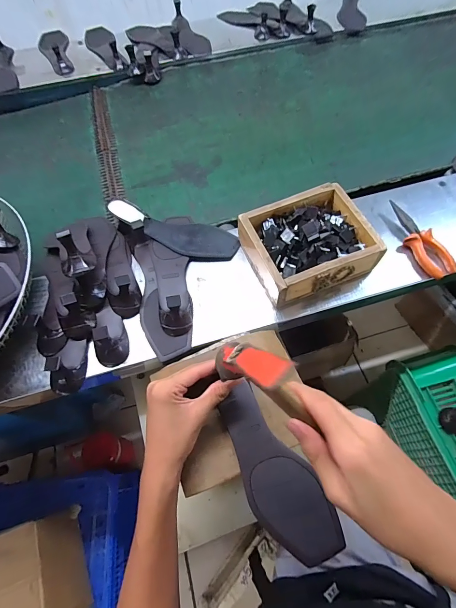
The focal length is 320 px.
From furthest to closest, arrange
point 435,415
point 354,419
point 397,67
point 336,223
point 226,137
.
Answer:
point 397,67, point 226,137, point 435,415, point 336,223, point 354,419

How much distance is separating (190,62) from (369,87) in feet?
1.508

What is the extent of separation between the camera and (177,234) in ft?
1.811

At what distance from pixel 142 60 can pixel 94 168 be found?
33.7 cm

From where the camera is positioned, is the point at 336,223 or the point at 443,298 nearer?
the point at 336,223

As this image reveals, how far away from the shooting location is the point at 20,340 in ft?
1.516

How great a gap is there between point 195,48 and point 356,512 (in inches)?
41.27

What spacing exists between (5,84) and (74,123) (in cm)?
21.7

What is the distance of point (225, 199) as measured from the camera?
627 millimetres

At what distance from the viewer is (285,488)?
0.361 meters

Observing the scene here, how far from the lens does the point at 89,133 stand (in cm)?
74.9

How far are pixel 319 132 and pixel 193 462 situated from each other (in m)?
0.698

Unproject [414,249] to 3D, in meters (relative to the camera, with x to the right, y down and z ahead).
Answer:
(0.307, -0.089, 0.518)

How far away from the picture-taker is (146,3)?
1.410 meters

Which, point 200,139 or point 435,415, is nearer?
point 435,415

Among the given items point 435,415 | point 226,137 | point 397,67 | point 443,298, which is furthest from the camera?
point 443,298

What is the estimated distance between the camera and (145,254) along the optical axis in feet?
1.762

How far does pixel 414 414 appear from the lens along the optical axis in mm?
651

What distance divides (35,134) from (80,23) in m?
0.927

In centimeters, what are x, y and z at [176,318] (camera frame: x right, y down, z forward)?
(-7.5, 2.1, 45.8)

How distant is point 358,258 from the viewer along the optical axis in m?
0.459

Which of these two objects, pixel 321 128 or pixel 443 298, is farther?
pixel 443 298

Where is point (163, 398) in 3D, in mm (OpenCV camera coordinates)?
(-68, 99, 331)
